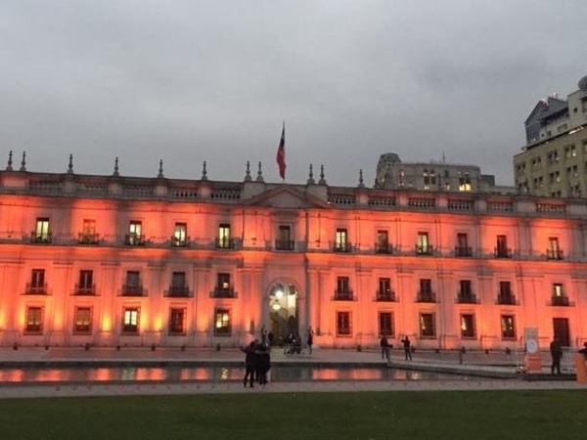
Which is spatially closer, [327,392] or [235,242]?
[327,392]

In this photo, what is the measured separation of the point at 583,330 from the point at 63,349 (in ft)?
124

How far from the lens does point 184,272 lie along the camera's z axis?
1762 inches

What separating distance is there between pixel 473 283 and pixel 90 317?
1115 inches

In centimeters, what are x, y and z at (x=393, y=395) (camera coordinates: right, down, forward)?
(267, 468, 1648)

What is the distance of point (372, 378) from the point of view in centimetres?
2261

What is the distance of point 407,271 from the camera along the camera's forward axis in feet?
154

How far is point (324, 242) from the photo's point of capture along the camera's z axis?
45781 millimetres

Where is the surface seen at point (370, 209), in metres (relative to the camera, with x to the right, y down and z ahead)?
(5.83, -0.78, 46.94)

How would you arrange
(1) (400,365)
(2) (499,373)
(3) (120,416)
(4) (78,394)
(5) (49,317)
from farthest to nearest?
(5) (49,317) → (1) (400,365) → (2) (499,373) → (4) (78,394) → (3) (120,416)

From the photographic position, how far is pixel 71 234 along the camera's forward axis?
4391 cm

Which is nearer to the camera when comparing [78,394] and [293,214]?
[78,394]

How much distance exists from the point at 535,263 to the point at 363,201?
47.0 feet

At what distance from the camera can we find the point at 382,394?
1681 centimetres

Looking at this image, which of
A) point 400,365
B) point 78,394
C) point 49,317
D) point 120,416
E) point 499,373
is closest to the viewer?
point 120,416

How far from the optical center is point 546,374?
923 inches

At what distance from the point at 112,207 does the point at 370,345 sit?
69.6ft

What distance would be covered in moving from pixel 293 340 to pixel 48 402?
26.9 m

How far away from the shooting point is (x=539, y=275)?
158 feet

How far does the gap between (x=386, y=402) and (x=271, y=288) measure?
101 feet

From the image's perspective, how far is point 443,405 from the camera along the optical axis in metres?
14.4

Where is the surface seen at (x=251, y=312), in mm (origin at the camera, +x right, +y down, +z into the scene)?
(-2983, 6632, 44344)
